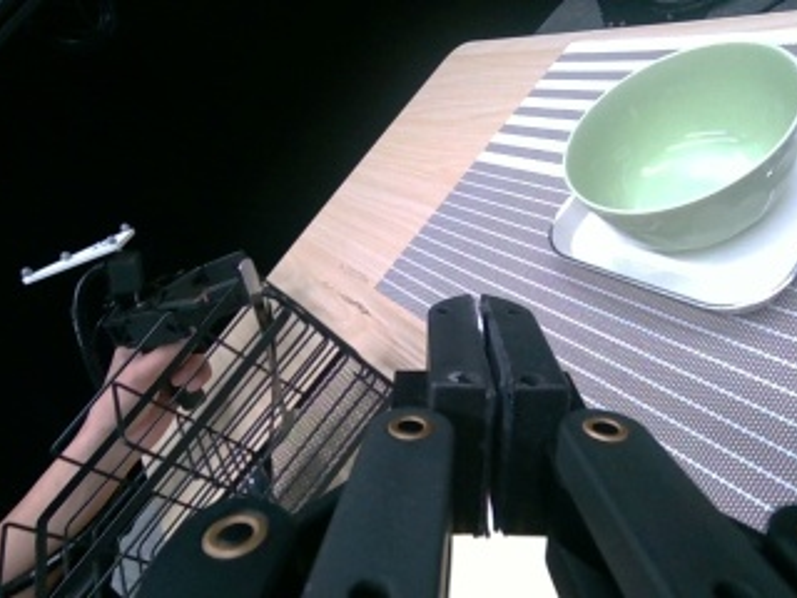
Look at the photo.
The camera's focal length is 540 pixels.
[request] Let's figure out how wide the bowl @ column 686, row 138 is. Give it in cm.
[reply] 12.0 centimeters
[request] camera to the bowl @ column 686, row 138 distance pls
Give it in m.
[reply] 0.332 meters
